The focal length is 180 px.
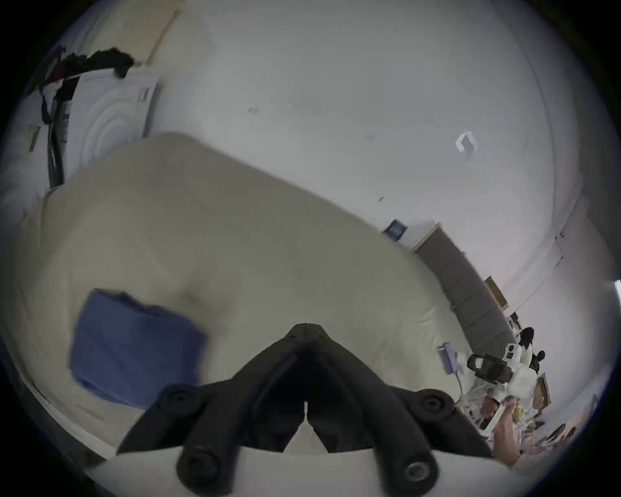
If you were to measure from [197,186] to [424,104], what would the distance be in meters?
1.293

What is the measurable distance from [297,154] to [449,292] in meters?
1.319

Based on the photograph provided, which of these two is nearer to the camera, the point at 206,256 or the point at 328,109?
the point at 206,256

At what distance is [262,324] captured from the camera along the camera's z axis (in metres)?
0.340

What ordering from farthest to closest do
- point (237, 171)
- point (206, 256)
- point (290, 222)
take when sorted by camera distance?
1. point (237, 171)
2. point (290, 222)
3. point (206, 256)

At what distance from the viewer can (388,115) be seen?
814 millimetres

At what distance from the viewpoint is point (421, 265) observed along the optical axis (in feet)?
3.997

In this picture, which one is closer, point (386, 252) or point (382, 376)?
point (382, 376)

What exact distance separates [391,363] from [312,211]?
709 mm

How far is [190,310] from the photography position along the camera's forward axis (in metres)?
0.275

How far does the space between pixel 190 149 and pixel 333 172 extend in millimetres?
805

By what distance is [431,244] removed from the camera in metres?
1.286

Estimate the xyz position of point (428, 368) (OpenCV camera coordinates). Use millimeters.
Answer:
(442, 447, 501)

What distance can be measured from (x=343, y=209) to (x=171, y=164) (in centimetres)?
101.6

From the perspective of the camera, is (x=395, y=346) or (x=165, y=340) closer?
(x=165, y=340)

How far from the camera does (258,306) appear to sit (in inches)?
14.36

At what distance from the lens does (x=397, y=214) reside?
4.167ft

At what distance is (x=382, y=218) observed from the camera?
1281 millimetres

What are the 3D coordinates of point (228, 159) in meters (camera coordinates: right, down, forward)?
(-0.427, -0.470, 0.821)

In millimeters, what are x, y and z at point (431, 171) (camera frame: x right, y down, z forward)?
(862, -553, 1047)

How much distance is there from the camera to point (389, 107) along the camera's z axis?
2.551 ft

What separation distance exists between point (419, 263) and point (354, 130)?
1.025 meters

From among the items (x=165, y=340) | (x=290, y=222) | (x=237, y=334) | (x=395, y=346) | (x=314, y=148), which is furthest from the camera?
(x=314, y=148)
